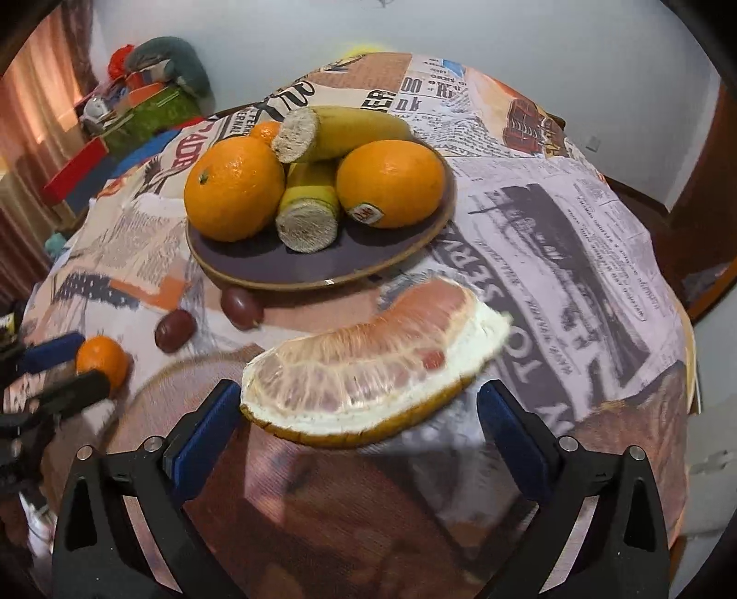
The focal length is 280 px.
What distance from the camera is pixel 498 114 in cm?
31.1

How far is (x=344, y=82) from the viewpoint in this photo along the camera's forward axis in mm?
370

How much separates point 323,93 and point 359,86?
0.198 feet

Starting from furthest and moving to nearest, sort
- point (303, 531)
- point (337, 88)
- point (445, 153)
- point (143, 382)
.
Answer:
point (337, 88) → point (445, 153) → point (143, 382) → point (303, 531)

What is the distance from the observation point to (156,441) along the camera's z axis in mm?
64

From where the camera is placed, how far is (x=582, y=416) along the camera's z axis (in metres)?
0.098

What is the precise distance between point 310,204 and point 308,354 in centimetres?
8.1

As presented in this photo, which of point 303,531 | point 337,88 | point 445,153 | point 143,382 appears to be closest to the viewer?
point 303,531

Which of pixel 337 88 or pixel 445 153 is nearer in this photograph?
pixel 445 153

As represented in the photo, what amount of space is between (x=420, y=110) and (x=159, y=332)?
400mm

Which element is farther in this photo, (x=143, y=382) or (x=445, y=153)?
(x=445, y=153)

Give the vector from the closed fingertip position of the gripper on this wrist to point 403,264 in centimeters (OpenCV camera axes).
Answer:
(2.2, -5.9, 2.4)

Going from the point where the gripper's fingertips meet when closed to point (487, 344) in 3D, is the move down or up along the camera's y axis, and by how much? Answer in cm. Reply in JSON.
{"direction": "up", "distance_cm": 2.1}

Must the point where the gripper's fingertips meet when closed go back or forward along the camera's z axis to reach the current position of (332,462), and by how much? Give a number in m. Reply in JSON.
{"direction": "back", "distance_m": 0.030}

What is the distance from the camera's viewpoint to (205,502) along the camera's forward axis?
0.085 meters

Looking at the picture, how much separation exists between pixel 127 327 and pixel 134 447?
8.1cm

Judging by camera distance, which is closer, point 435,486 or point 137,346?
point 435,486

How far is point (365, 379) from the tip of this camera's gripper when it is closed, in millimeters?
32

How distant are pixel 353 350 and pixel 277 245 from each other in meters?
0.094

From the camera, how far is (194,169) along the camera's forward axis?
0.453ft

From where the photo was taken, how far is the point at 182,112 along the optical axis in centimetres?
106.2

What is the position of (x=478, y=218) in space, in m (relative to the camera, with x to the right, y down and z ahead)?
(0.079, -0.058, 0.173)

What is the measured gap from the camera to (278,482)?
0.094 metres

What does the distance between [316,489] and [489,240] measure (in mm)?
163

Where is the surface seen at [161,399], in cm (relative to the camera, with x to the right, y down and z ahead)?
(-10.1, 4.8, 11.4)

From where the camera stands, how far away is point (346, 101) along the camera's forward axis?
34.5 cm

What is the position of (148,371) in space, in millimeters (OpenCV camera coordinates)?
(-118, 36, 124)
